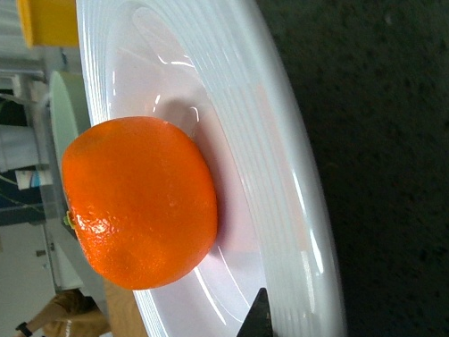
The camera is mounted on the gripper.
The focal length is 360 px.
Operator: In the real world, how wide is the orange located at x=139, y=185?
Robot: Close to 56 millimeters.
